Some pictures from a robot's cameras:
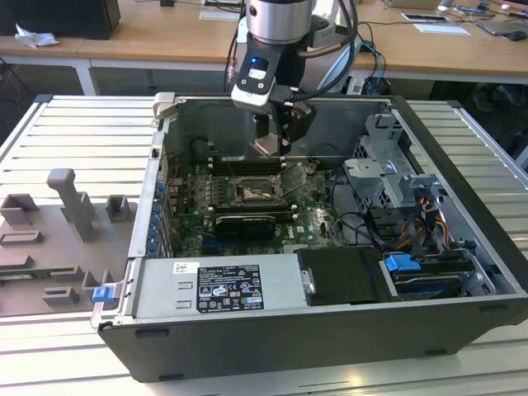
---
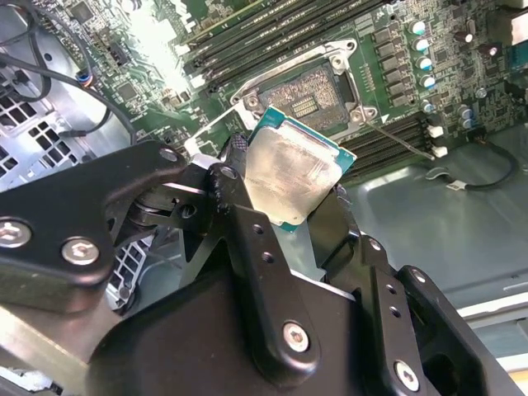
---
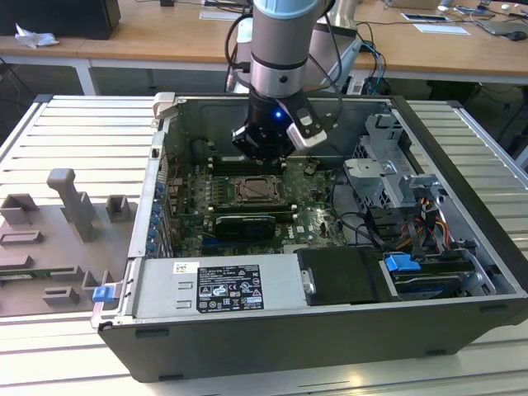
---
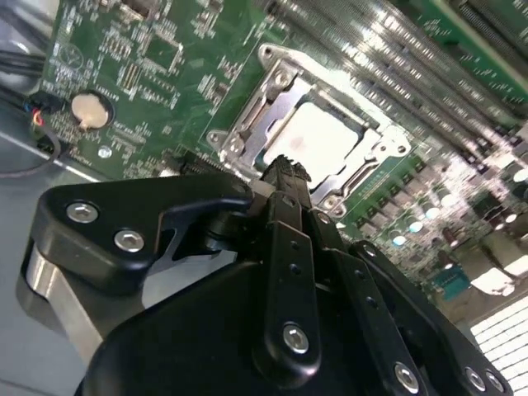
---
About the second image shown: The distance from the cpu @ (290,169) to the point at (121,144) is 21.5 centimetres.
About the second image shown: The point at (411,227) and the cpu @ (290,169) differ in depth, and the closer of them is the cpu @ (290,169).
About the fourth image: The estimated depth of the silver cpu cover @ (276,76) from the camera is 16.4 centimetres.
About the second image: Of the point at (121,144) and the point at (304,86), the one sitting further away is the point at (121,144).
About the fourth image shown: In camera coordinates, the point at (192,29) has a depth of 16.0 centimetres.
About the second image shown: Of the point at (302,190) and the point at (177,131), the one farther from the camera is the point at (177,131).
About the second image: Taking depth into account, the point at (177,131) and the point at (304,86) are 11.1 centimetres apart.
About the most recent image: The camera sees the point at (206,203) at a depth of 9.6 centimetres.
